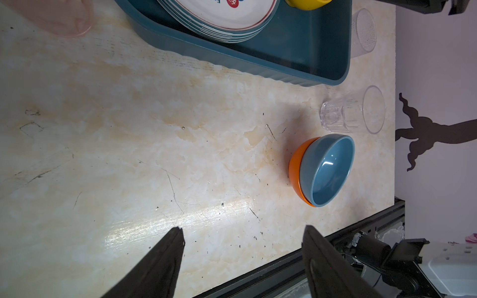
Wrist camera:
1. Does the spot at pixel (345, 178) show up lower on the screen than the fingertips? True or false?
false
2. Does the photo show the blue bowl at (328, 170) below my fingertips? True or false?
false
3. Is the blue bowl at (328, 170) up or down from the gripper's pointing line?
down
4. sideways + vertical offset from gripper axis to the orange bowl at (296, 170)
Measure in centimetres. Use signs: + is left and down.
-9.2, 7.2
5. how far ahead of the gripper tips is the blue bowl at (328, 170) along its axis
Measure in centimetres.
19.6
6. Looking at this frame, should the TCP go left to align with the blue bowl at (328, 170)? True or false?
false
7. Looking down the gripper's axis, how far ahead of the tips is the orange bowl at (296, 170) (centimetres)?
16.0
